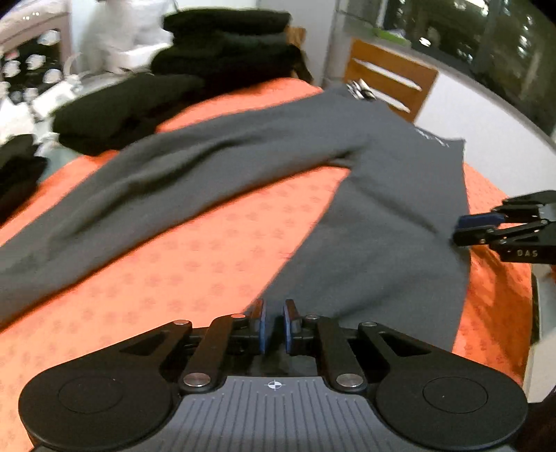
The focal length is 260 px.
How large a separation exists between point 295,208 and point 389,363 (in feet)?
0.658

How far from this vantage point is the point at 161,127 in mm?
340

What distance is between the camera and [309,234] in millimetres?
229

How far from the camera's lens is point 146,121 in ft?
0.971

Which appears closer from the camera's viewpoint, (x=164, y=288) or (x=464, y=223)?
(x=164, y=288)

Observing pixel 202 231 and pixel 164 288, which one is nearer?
pixel 164 288

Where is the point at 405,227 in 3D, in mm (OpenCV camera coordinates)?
(130, -15, 244)

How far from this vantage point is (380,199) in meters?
0.261

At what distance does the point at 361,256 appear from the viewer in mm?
216

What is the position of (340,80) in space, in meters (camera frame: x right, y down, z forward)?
(0.331, -0.851, 1.156)

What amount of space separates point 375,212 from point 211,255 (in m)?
0.163

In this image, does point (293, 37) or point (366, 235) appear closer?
point (366, 235)

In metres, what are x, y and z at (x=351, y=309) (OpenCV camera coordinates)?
(0.054, 0.048, 0.182)

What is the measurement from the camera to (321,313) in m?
0.178

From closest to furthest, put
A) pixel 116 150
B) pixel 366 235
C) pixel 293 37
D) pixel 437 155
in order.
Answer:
pixel 366 235, pixel 116 150, pixel 437 155, pixel 293 37

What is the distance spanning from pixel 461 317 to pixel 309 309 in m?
0.142

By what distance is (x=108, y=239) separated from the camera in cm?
19.5

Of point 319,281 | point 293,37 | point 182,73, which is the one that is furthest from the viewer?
point 293,37

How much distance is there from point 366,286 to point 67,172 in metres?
0.379

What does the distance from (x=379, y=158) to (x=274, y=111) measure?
181mm

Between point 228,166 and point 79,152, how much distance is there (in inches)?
9.82

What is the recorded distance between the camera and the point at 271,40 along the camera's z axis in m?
0.430

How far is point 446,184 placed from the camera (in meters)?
0.311
